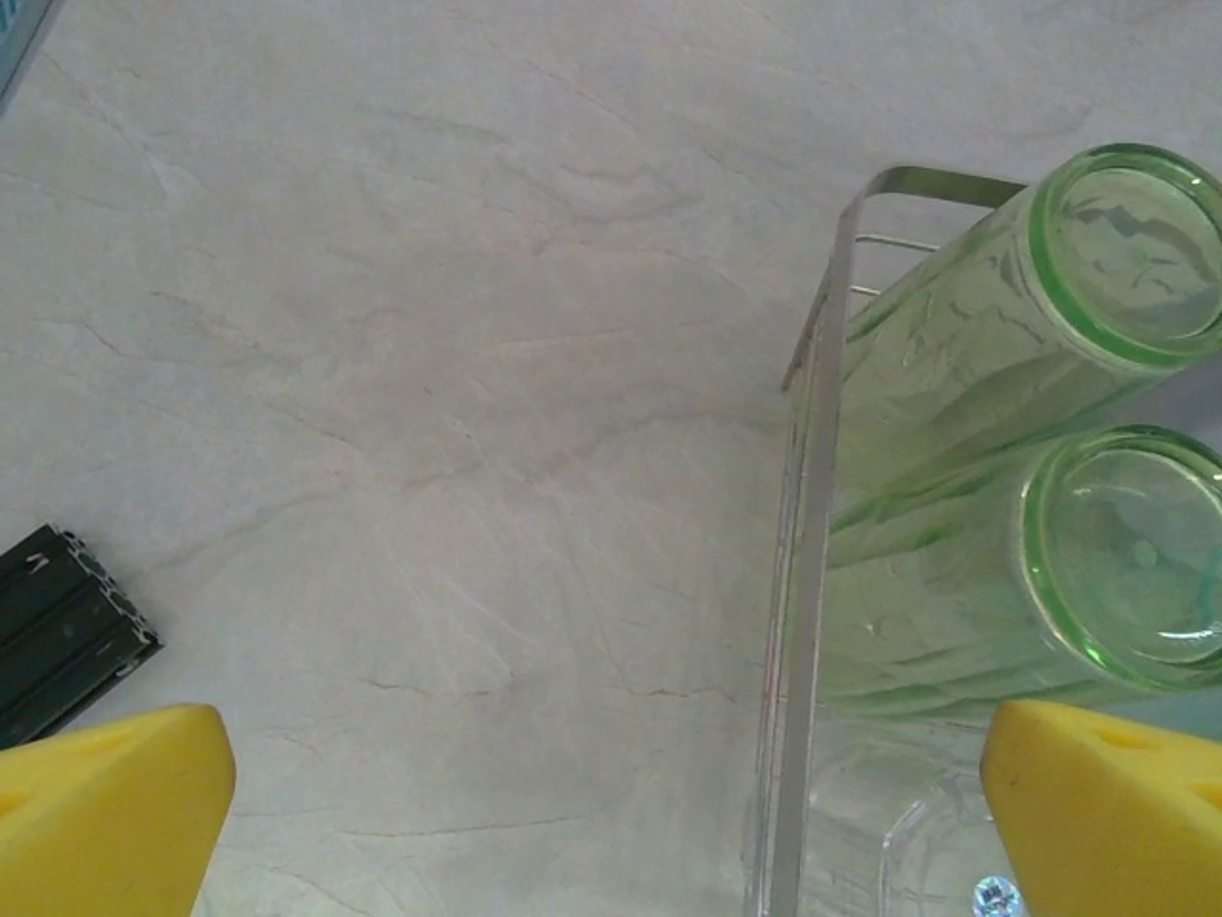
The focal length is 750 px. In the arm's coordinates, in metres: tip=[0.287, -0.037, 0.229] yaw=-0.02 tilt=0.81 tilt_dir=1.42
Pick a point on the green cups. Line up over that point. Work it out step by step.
Green cups: at (955, 325)
Going straight down, the gripper lands at: (529, 736)
Gap right in the picture ≈ 0.112 m
Gap up in the picture ≈ 0.110 m
Picture right, in the arm's axes = (cos(yaw), sin(yaw)) = (cos(-0.02), sin(-0.02)) = (1.000, -0.020)
Picture up, in the arm's axes = (-sin(yaw), cos(yaw)) = (0.020, 1.000)
Move = gap right · picture right + gap up · picture up = 0.112 · (1.000, -0.020) + 0.110 · (0.020, 1.000) = (0.114, 0.108) m
New position = tip + move = (0.287, -0.037) + (0.114, 0.108) = (0.401, 0.071) m
Length of the move = √(0.114² + 0.108²) = 0.157 m
Lined up before moving (within 0.02 m)? 0.157 ≥ 0.02, so no
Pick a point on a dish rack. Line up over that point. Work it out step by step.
Dish rack: at (802, 574)
Going straight down, the gripper lands at: (529, 736)
Gap right in the picture ≈ 0.072 m
Gap up in the picture ≈ 0.044 m
Picture right, in the arm's axes = (cos(yaw), sin(yaw)) = (cos(-0.02), sin(-0.02)) = (1.000, -0.020)
Picture up, in the arm's axes = (-sin(yaw), cos(yaw)) = (0.020, 1.000)
Move = gap right · picture right + gap up · picture up = 0.072 · (1.000, -0.020) + 0.044 · (0.020, 1.000) = (0.073, 0.043) m
New position = tip + move = (0.287, -0.037) + (0.073, 0.043) = (0.360, 0.006) m
Length of the move = √(0.073² + 0.043²) = 0.085 m
Lined up before moving (within 0.02 m)? 0.085 ≥ 0.02, so no
